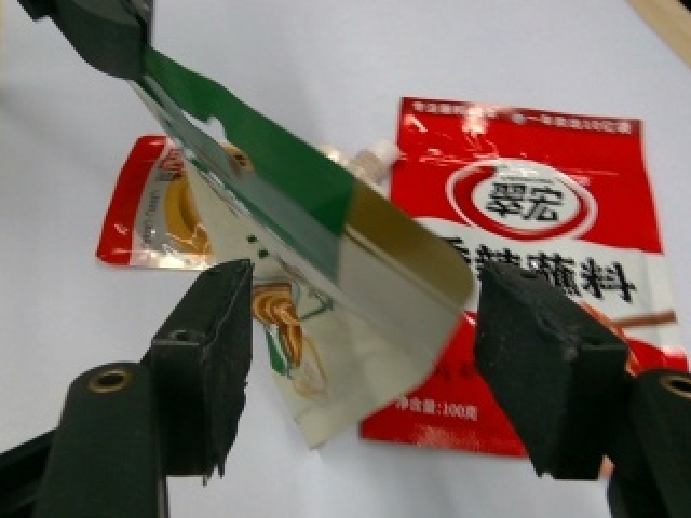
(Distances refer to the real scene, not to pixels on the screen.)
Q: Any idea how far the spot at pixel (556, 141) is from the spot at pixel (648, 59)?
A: 13.6 cm
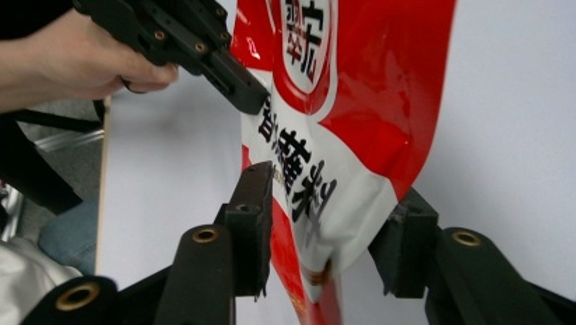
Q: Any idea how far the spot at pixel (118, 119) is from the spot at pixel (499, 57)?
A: 38.8 cm
